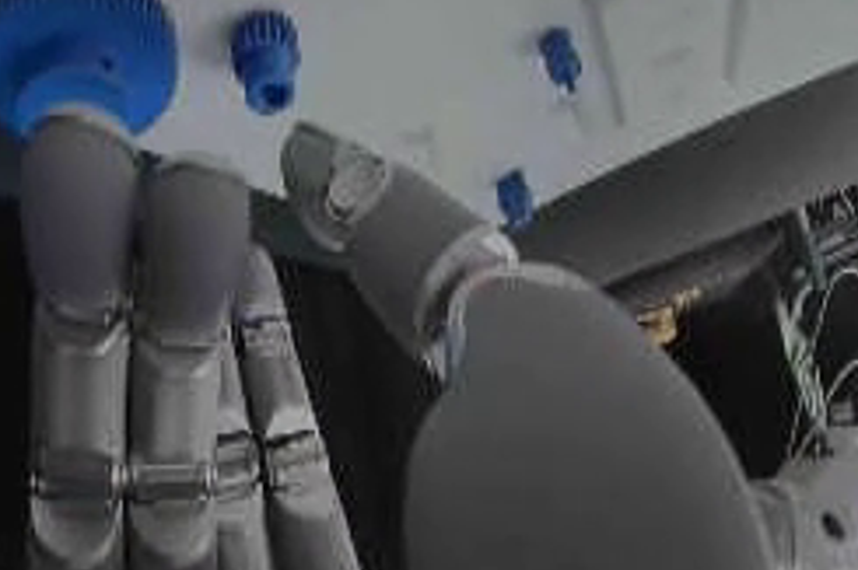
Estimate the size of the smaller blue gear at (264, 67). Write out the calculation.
Actual size ≈ 2.6 cm
Edge pixels: (264, 12), (264, 113)
Apparent size = 113 − 12 = 101 px
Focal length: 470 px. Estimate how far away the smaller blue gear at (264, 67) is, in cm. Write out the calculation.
Distance from the camera = focal length × actual size ÷ apparent size = 470 × 2.6 ÷ 101 = 12.1 cm
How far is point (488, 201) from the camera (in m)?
0.292
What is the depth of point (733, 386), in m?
2.156
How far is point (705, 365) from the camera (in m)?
2.255
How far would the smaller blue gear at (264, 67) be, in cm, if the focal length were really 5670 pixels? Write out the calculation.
Distance from the camera = focal length × actual size ÷ apparent size = 5670 × 2.6 ÷ 101 = 146.0 cm
